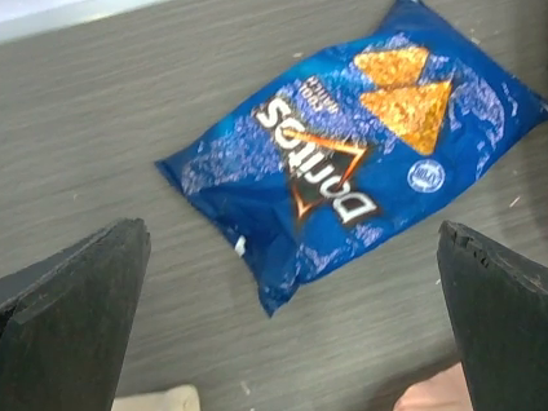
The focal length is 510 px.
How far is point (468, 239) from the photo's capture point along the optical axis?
0.121m

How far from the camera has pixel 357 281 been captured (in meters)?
0.427

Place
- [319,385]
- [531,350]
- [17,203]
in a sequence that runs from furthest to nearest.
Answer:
[17,203] > [319,385] > [531,350]

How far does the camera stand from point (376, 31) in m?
0.429

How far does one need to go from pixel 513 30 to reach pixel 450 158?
167mm

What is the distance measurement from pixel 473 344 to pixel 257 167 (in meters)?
0.320

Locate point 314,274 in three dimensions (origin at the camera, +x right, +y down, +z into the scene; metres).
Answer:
(0.030, 0.050, 0.376)

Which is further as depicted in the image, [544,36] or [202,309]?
[544,36]

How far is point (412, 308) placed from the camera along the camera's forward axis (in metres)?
0.419

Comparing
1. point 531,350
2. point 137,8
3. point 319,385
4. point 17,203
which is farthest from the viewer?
point 137,8

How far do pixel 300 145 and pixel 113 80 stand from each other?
7.66 inches

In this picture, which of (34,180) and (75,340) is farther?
(34,180)

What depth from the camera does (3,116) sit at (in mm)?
478

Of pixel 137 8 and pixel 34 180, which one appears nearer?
pixel 34 180

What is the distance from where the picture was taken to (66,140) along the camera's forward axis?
46.9cm

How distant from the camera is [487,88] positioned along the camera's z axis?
411 mm

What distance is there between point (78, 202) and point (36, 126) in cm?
8.6

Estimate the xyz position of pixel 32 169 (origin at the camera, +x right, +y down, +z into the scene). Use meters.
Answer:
(-0.216, -0.032, 0.465)

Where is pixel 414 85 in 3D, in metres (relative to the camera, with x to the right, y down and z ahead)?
(0.118, -0.100, 0.414)

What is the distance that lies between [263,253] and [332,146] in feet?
0.358

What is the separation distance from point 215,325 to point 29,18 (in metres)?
0.355

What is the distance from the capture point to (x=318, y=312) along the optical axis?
16.66 inches

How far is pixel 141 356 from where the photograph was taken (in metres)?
0.424
